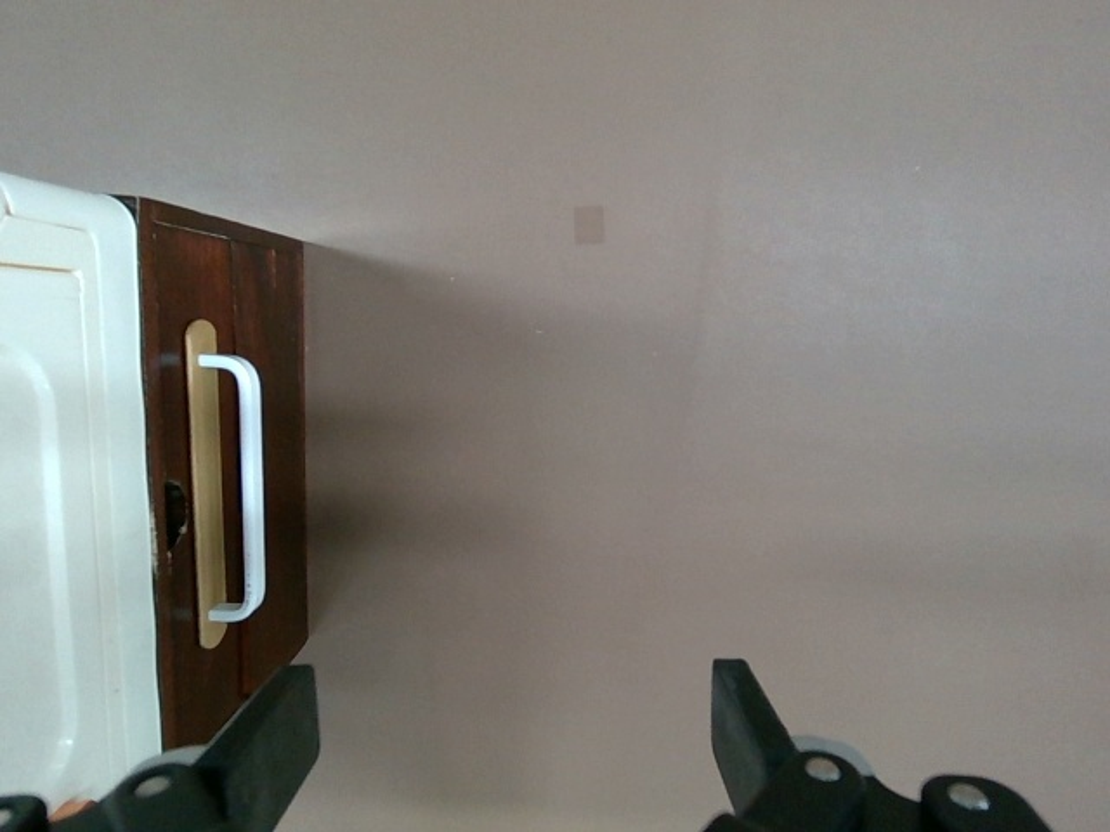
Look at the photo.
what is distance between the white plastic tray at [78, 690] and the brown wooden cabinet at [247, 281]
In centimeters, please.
About 26.1 cm.
